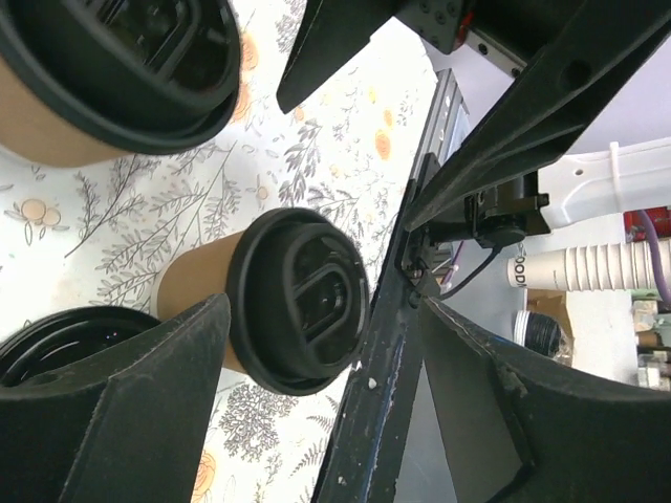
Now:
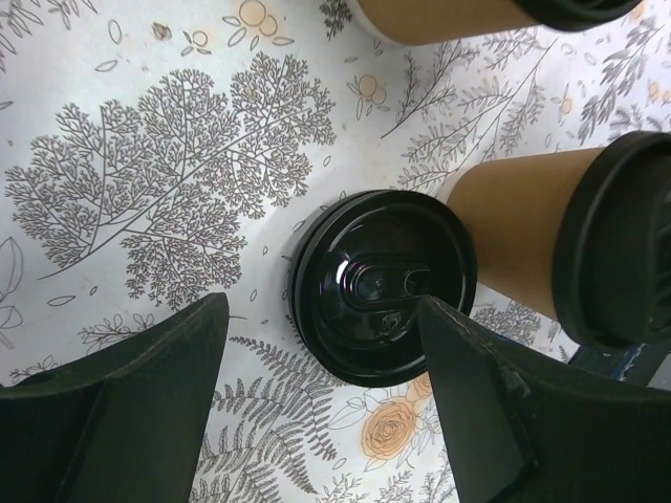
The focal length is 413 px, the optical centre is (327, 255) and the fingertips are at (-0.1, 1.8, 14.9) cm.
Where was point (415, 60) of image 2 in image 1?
[89, 178]
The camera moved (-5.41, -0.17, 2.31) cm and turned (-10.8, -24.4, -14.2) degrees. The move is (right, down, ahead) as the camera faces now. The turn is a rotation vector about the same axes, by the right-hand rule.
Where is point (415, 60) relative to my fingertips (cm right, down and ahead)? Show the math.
Same point in image 1: (89, 178)
Lens distortion: small
Without the rotation = (89, 178) rotated by (10.8, 24.4, 14.2) degrees = (311, 76)
Disparity in x = 311 - 415 = -104 px
Pixels from centre = 311 - 327 = -16 px
Depth = (focal length * move right - pixels from centre * move ahead) / disparity = (413 * (-5.41) - (-16) * 2.31) / (-104) = (-2234.33 - (-36.96)) / (-104) = -2197.37 / (-104) = 21.1 cm
Right of the camera ≈ 4.6 cm
Down from the camera ≈ -10.1 cm
From the fingertips = (right, down, depth) - fingertips = (4.6, -10.1, 21.1) - (-0.1, 1.8, 14.9) = (4.7, -11.9, 6.2) cm
Between the fingers? no
